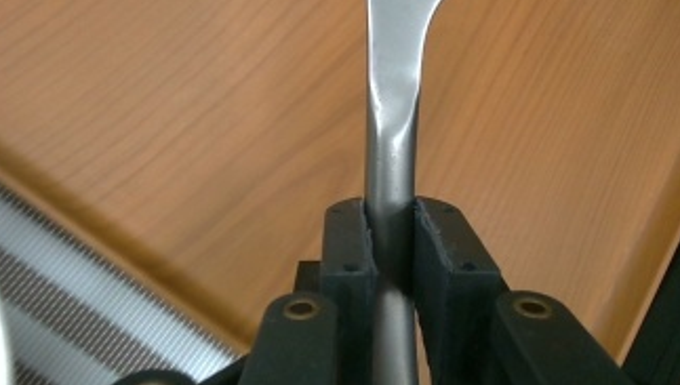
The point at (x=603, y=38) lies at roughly 0.203 m from the camera.
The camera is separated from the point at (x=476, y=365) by 0.072 m.
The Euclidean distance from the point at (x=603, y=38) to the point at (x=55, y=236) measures 0.231 m.
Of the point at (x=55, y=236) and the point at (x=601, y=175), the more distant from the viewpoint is the point at (x=601, y=175).
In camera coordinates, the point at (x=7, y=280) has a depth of 0.140 m.
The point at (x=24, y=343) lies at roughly 0.138 m from the camera.
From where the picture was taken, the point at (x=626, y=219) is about 0.187 m away.
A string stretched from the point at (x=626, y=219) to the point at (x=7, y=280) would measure 0.227 m.
